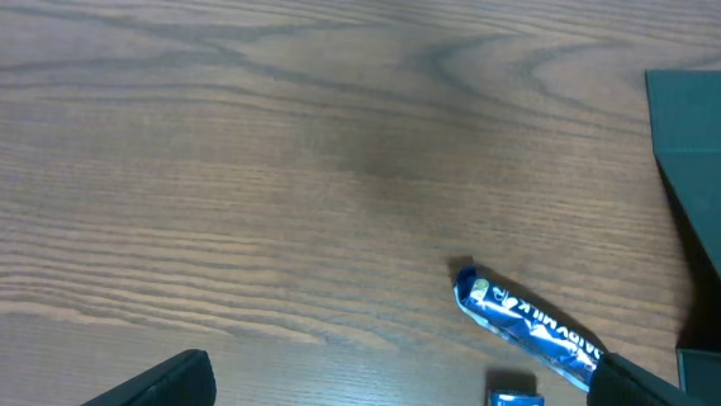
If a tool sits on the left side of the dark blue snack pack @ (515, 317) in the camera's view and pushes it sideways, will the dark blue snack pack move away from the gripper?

yes

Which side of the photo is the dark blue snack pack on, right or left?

right

